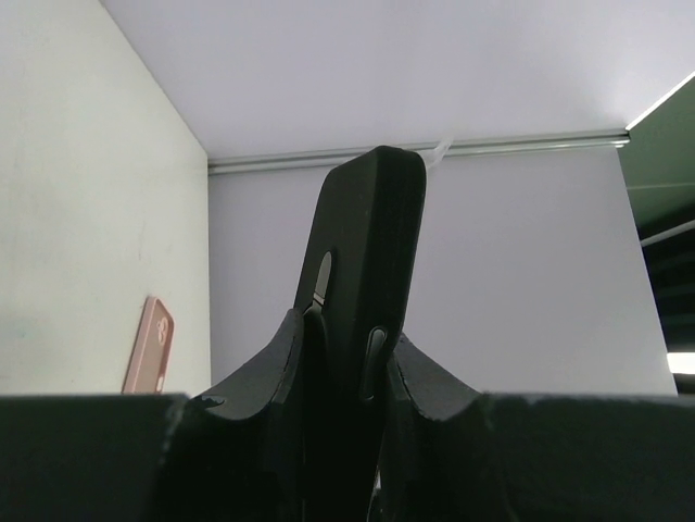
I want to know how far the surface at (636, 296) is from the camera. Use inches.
about 33.9 inches
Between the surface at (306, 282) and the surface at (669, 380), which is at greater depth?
the surface at (669, 380)
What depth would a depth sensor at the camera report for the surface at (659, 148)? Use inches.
about 59.6 inches
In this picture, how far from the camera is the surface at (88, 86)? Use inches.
about 17.9 inches
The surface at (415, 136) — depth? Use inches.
about 33.8 inches
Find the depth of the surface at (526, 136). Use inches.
about 34.8 inches
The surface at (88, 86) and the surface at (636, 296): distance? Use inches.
about 39.0 inches
